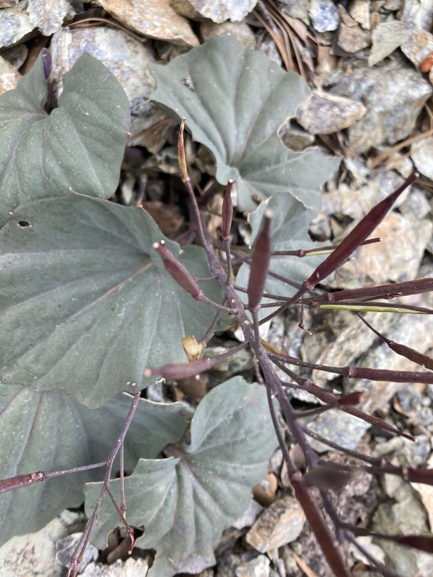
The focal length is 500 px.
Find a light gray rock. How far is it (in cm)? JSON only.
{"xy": [121, 67], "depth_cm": 24.4}
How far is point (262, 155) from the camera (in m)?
0.256
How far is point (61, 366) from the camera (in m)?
0.208
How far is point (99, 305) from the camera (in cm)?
21.8
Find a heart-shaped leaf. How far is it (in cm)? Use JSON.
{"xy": [198, 475], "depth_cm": 24.0}
